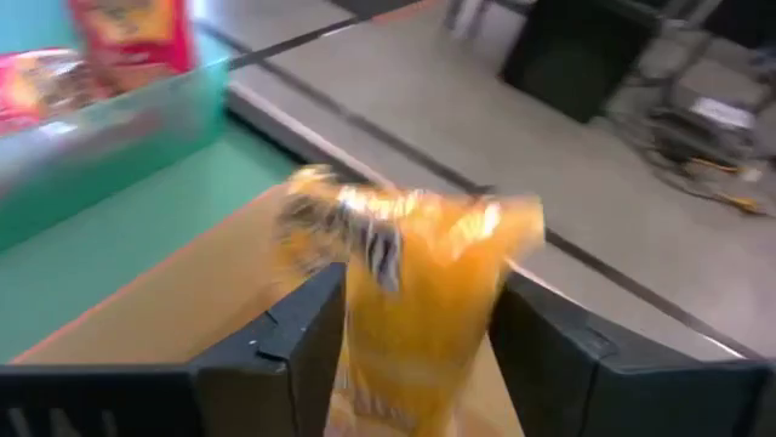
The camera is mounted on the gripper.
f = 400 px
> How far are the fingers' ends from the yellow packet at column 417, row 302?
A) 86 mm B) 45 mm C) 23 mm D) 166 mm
C
